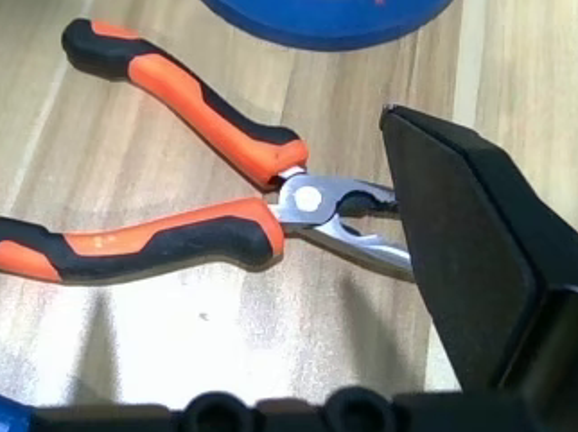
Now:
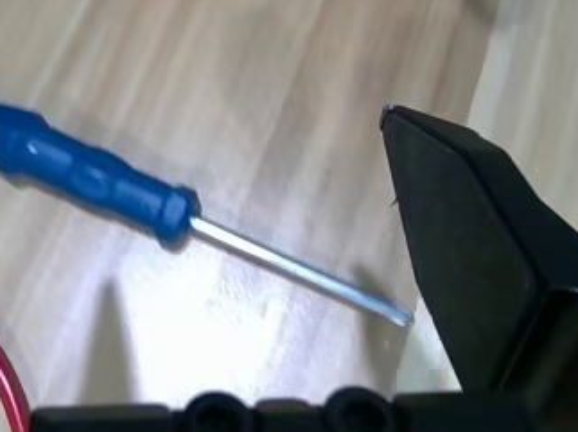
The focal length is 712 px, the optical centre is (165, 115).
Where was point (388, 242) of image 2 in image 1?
out of view
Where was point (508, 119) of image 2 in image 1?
hidden
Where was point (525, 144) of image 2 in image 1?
hidden
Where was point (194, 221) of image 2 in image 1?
out of view
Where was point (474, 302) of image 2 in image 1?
on the gripper
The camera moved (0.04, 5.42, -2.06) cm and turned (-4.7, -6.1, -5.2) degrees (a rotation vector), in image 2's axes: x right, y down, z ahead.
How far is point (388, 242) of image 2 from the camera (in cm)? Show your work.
Match in image 1: out of view, so can't triangulate
Estimated depth ≈ 24.5 cm
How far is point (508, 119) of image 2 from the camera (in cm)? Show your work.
Match in image 1: hidden, so can't triangulate
Estimated depth ≈ 25.8 cm
